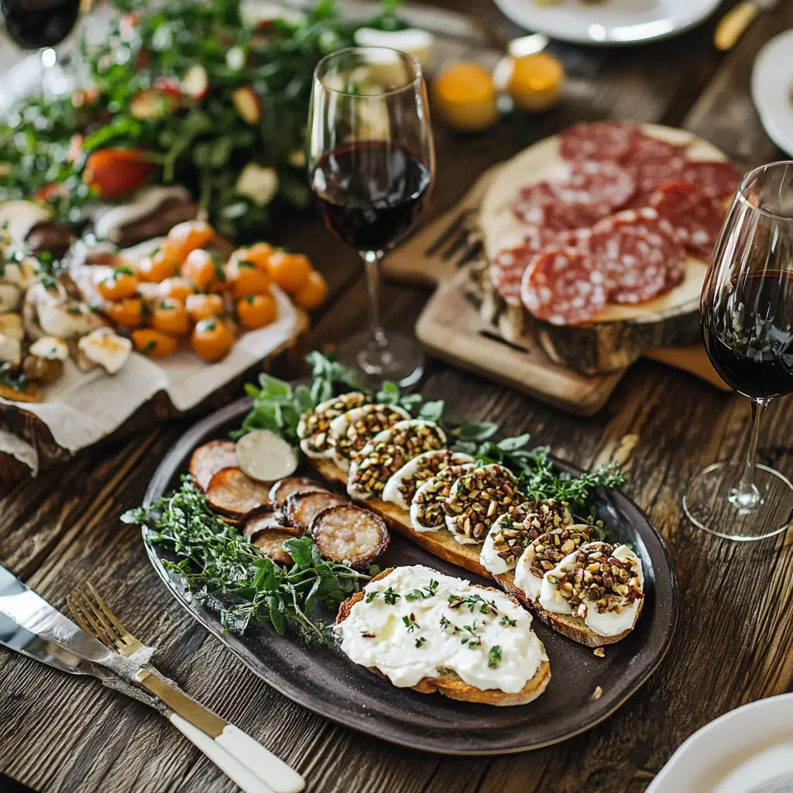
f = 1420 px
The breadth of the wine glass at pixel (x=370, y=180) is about 3.1 in.
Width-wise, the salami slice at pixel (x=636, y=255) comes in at 2.5 in.
